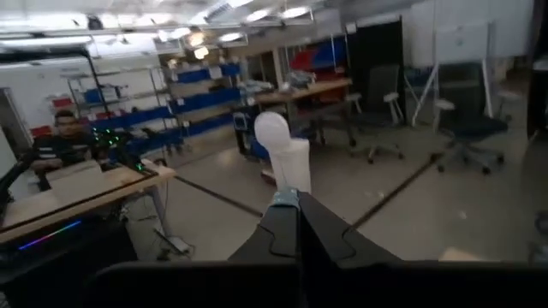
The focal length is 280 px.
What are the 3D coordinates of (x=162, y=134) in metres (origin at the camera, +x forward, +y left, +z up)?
(4.433, 1.823, 0.360)

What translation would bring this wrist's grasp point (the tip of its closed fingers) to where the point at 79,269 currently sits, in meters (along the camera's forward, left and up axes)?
(1.370, 1.072, -0.586)

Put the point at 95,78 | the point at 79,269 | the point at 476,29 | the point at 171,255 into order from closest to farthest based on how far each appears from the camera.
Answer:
the point at 79,269, the point at 171,255, the point at 476,29, the point at 95,78

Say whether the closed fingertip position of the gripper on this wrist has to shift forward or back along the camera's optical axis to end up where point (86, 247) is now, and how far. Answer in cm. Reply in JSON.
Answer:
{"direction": "forward", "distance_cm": 138.8}

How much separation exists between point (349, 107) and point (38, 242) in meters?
2.924

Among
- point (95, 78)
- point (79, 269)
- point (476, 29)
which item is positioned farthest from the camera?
point (95, 78)

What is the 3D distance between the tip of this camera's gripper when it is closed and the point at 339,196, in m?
2.451

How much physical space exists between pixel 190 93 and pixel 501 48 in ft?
13.656

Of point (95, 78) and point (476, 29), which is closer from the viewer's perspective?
point (476, 29)

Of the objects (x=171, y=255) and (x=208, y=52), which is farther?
(x=208, y=52)

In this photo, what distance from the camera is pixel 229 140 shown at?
4.908 m

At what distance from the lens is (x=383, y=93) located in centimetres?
295.6

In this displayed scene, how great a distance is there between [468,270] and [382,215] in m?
2.256

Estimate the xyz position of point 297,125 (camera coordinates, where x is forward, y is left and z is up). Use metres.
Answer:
(3.022, -0.235, 0.346)

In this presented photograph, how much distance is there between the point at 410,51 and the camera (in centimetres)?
337.5

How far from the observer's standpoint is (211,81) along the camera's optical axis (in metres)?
4.726

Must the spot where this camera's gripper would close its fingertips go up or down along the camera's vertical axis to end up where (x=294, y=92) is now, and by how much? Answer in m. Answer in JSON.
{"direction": "up", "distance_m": 0.717}

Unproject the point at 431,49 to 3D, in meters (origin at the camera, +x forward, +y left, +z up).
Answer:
(3.232, -1.836, 1.272)

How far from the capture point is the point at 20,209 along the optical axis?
1.715m

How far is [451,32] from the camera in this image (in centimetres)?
307.2

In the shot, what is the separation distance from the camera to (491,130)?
209.3cm

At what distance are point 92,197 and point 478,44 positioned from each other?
3.863m

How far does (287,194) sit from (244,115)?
132.21 inches

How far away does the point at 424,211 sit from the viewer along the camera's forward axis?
204.5cm

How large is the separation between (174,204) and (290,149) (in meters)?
1.507

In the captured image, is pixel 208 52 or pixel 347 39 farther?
pixel 208 52

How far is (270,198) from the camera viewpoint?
274.1 centimetres
